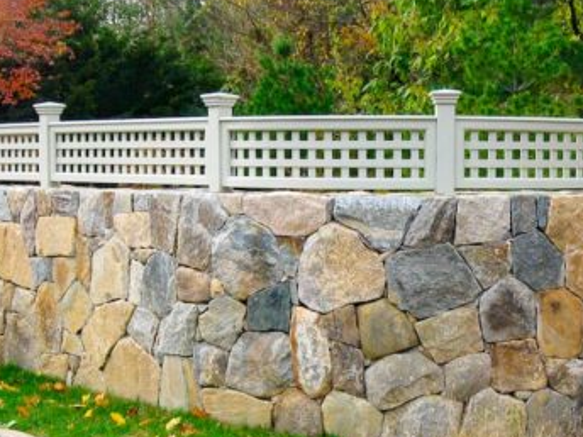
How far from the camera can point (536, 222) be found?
7793mm

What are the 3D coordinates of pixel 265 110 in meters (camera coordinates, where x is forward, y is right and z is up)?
(12.41, -0.24, 1.01)

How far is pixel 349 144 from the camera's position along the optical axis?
26.1ft

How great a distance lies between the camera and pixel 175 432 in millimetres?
8173

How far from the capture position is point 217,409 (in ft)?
27.8

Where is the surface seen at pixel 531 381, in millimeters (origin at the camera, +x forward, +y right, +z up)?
(7833, 1447, -988)

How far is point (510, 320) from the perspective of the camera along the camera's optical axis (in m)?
7.77

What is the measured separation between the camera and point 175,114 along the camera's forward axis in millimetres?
20307

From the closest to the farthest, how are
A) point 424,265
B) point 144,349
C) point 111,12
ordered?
1. point 424,265
2. point 144,349
3. point 111,12

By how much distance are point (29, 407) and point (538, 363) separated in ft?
11.5

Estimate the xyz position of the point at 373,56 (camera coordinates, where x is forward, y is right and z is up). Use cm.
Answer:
(2148, 134, 264)

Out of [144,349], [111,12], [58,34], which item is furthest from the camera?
[111,12]

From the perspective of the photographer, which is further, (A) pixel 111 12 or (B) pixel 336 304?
(A) pixel 111 12

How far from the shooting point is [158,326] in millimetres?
8981

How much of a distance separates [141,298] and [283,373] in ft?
4.77

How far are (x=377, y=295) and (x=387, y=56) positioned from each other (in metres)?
12.2

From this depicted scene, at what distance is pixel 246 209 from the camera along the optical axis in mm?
8225

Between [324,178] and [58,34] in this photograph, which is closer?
[324,178]

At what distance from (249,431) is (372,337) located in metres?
1.05

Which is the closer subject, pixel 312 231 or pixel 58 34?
pixel 312 231

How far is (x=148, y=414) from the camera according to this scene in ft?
29.0

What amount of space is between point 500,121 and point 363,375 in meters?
1.75

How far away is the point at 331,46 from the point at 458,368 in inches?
554
